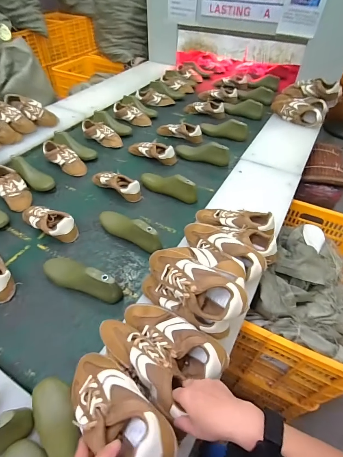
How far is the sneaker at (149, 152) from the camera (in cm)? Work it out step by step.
Edge pixels: (128, 147), (176, 157)
Real size across the line of sight ~ 21.3 cm
Size in the image = sqrt((176 - 128)**2 + (157 - 147)**2) = 49 px
Focal length ~ 270 px
Distance from the camera = focal length * real size / size in the image = 270 * 21.3 / 49 = 117.4 cm
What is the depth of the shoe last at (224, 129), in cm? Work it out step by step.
Edge pixels: (200, 123), (248, 132)
Real size across the line of sight ~ 23.5 cm
Size in the image = sqrt((248 - 200)**2 + (132 - 123)**2) = 49 px
Distance from the camera = focal length * real size / size in the image = 270 * 23.5 / 49 = 129.5 cm
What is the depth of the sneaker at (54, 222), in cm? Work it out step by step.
Edge pixels: (23, 211), (78, 237)
Real size across the line of sight ~ 19.5 cm
Size in the image = sqrt((78 - 23)**2 + (237 - 211)**2) = 61 px
Distance from the camera = focal length * real size / size in the image = 270 * 19.5 / 61 = 86.3 cm
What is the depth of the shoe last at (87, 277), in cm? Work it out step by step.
Edge pixels: (43, 265), (123, 293)
Real size across the line of sight ~ 22.4 cm
Size in the image = sqrt((123 - 43)**2 + (293 - 265)**2) = 85 px
Distance from the camera = focal length * real size / size in the image = 270 * 22.4 / 85 = 71.2 cm
